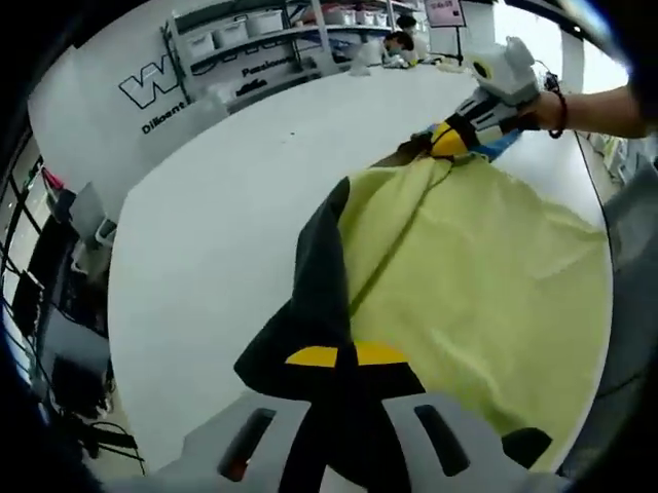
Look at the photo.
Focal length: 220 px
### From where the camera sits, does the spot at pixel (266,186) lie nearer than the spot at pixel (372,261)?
no

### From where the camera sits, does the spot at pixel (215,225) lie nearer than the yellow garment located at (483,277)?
no

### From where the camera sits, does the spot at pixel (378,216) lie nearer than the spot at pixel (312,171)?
yes

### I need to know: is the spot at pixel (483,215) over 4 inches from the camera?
yes

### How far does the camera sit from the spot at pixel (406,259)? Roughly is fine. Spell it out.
seven inches

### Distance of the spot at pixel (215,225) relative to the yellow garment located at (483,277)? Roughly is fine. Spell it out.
twelve inches

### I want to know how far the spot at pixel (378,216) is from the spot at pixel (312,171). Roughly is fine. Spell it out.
six inches

